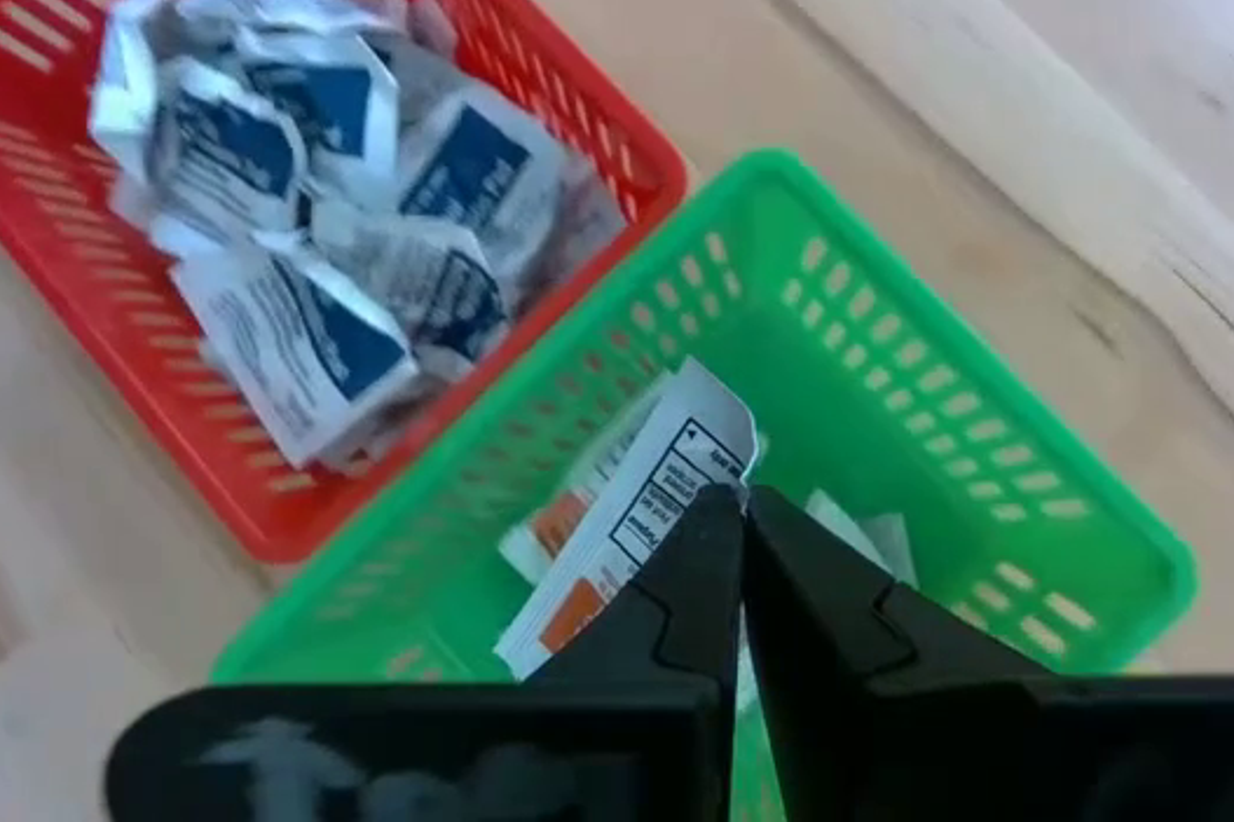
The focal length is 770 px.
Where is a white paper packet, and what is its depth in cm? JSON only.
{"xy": [230, 151], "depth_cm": 16.3}
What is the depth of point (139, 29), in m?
0.161
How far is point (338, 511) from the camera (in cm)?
14.9
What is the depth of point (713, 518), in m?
0.093
